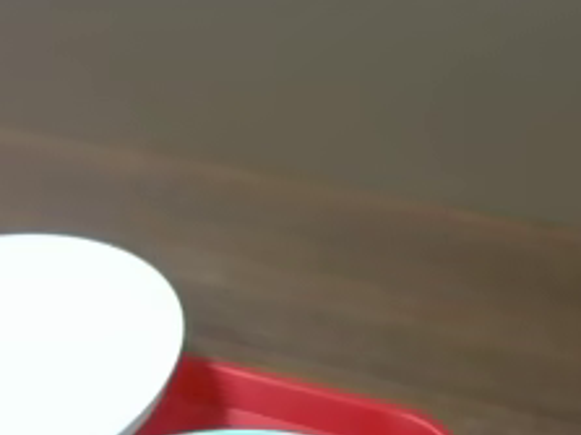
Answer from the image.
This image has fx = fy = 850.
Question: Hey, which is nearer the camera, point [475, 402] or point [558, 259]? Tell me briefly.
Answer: It looks like point [475, 402] is nearer.

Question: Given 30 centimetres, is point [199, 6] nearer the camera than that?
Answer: No.

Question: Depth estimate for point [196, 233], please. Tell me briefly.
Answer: That's 58.4 centimetres.

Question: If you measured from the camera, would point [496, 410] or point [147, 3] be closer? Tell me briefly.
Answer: It's point [496, 410].

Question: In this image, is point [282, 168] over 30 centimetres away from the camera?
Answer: Yes.

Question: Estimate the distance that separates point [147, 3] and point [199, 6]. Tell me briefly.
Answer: Looks like 4.3 centimetres.

